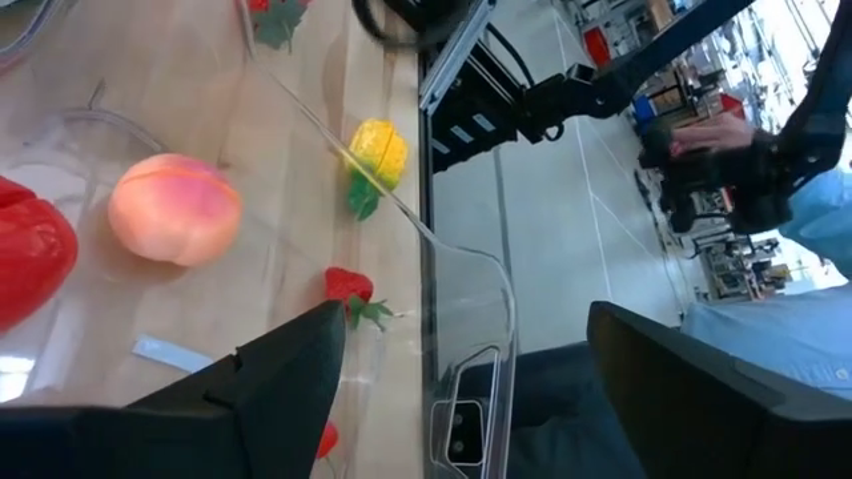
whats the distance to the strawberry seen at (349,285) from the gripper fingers 0.183 meters.
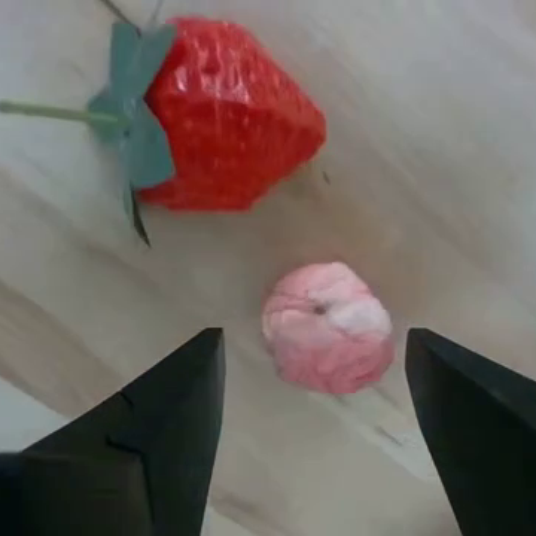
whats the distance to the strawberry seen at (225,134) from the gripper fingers 0.057 meters.
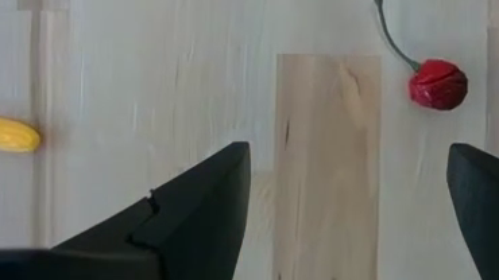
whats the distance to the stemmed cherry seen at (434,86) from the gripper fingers 0.070 meters.
